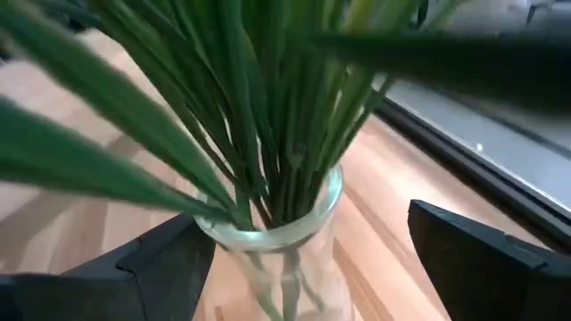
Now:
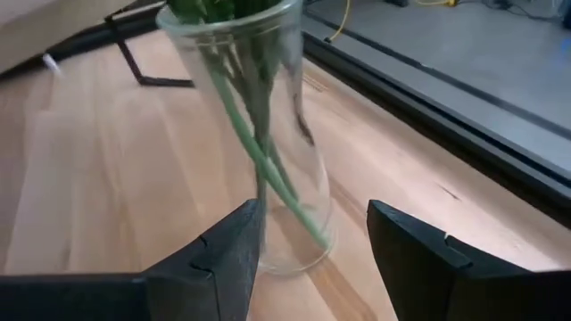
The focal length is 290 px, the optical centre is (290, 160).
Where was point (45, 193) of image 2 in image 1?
[126, 204]
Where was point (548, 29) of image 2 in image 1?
out of view
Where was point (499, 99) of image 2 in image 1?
[545, 138]
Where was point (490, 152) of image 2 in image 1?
[527, 207]
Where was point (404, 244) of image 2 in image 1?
on the gripper
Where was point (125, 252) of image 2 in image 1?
hidden
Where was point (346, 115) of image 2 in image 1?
[390, 157]
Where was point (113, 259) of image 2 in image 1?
hidden
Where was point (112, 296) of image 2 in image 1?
on the gripper
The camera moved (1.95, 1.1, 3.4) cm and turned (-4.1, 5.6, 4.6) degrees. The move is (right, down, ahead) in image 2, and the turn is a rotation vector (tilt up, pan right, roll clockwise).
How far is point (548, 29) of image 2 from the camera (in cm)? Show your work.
In image 1: out of view, so can't triangulate
Estimated depth ≈ 195.0 cm
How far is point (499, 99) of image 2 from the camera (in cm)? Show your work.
In image 1: (545, 138)
Lens distortion: small
With the camera's turn undone = (545, 138) rotated by (4.1, -5.6, -4.6) degrees = (498, 101)
Shift in y = 101 − 99 = 2 px, too small to triangulate
Estimated depth ≈ 153.0 cm
